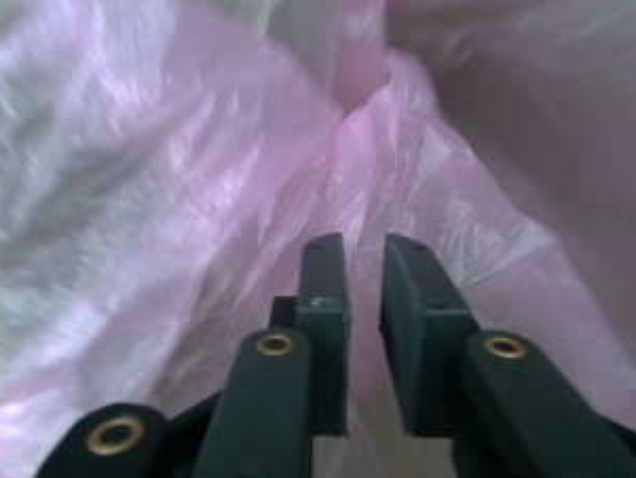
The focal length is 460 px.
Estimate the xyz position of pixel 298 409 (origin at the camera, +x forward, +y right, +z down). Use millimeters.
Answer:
(59, -2, 22)

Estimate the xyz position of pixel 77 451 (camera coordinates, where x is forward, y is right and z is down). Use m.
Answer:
(0.054, -0.029, 0.025)

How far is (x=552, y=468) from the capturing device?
49 mm

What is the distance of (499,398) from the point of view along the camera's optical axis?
6.1 cm

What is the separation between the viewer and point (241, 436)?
5.4cm

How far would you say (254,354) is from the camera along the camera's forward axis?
69mm

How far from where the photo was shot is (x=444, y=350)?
7.9 centimetres

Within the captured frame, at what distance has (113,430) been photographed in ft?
0.19

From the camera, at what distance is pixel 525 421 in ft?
0.19

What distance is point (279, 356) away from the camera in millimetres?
69

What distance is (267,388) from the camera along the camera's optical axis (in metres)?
0.06

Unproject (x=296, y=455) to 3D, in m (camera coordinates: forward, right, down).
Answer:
(0.052, -0.002, 0.025)
